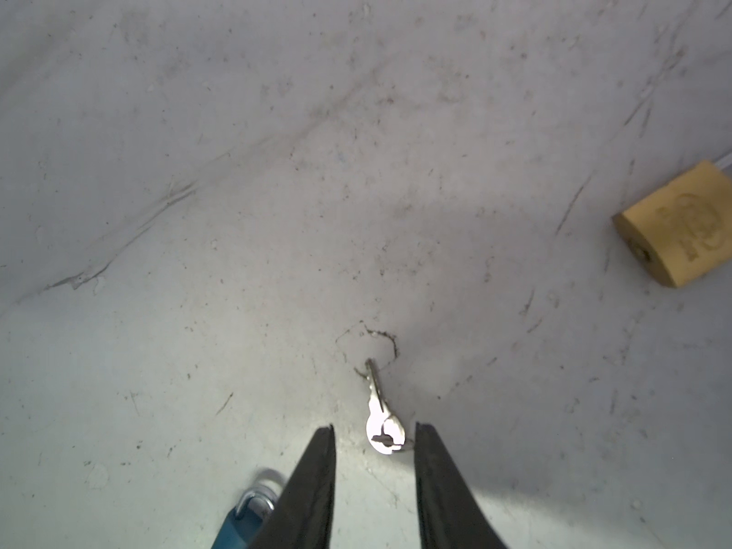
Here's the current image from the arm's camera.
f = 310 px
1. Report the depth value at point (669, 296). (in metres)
Close to 0.092 metres.
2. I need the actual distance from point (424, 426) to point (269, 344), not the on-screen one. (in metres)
Straight line: 0.074 metres.
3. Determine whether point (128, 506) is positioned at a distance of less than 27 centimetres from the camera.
Yes.
